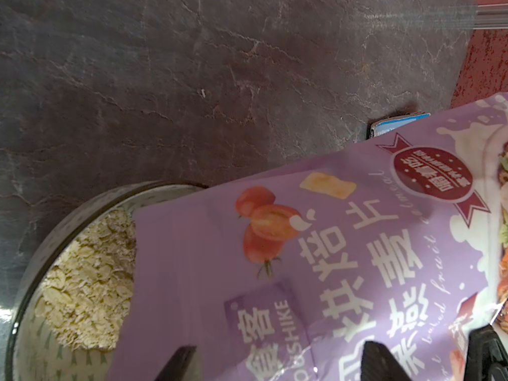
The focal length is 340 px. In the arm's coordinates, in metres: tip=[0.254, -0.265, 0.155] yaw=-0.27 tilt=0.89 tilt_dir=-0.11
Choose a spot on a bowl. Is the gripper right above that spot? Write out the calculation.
Bowl: at (47, 371)
Going straight down, the gripper lands at: (236, 328)
Error right in the image: about -0.036 m
Error up in the image: about -0.046 m
Image right, in the arm's axes = (cos(yaw), sin(yaw)) = (cos(-0.27), sin(-0.27)) = (0.964, -0.267)
Image up, in the arm's axes = (-sin(yaw), cos(yaw)) = (0.267, 0.964)
Move = error right * image right + error up * image up = -0.036 * (0.964, -0.267) + (-0.046) * (0.267, 0.964) = (-0.047, -0.035) m
Goal = tip + move = (0.254, -0.265) + (-0.047, -0.035) = (0.207, -0.300) m
Length of the move = sqrt((-0.047)^2 + (-0.035)^2) = 0.059 m
Lined up (within 0.02 m)? 0.059 >= 0.02, so no
